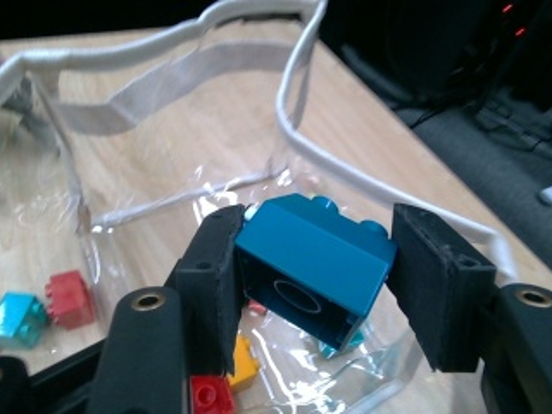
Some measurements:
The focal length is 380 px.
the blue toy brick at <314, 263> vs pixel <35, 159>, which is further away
pixel <35, 159>
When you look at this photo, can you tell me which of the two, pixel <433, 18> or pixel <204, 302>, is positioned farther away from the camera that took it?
pixel <433, 18>
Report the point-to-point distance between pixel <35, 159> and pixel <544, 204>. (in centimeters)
171.0 cm
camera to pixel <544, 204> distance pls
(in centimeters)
146.8 cm
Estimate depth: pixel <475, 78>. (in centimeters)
170.7 cm
